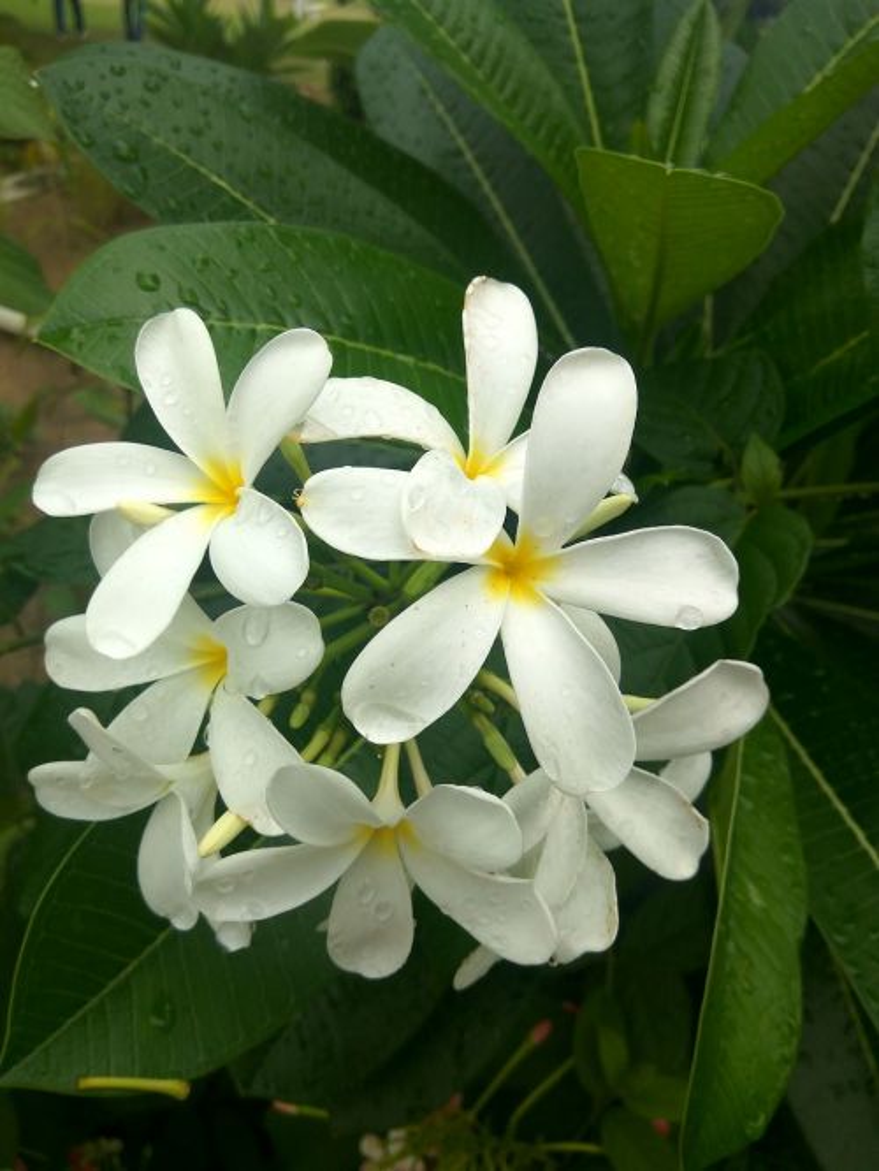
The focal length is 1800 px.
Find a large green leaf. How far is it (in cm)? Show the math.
Pixel: (252, 153)
Endpoints: (41, 76), (501, 252)
Apparent size = sqrt((501 - 41)^2 + (252 - 76)^2) = 493 px
Actual size: about 14.8 cm
Depth = focal length * actual size / apparent size = 1800 * 14.8 / 493 = 54.0 cm
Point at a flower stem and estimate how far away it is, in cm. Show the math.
Pixel: (538, 1094)
Endpoints: (507, 1133), (572, 1057)
Apparent size = sqrt((572 - 507)^2 + (1133 - 1057)^2) = 100 px
Actual size: about 3.1 cm
Depth = focal length * actual size / apparent size = 1800 * 3.1 / 100 = 55.8 cm
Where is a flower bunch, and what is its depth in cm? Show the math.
Pixel: (410, 663)
Endpoints: (36, 500), (705, 779)
Apparent size = sqrt((705 - 36)^2 + (779 - 500)^2) = 725 px
Actual size: about 14.8 cm
Depth = focal length * actual size / apparent size = 1800 * 14.8 / 725 = 36.7 cm
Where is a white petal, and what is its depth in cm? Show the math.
Pixel: (575, 442)
Endpoints: (544, 547), (605, 350)
Apparent size = sqrt((605 - 544)^2 + (547 - 350)^2) = 206 px
Actual size: about 4.0 cm
Depth = focal length * actual size / apparent size = 1800 * 4.0 / 206 = 35.0 cm
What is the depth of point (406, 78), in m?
0.636
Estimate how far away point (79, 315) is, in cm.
41.5
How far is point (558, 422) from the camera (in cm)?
35.1
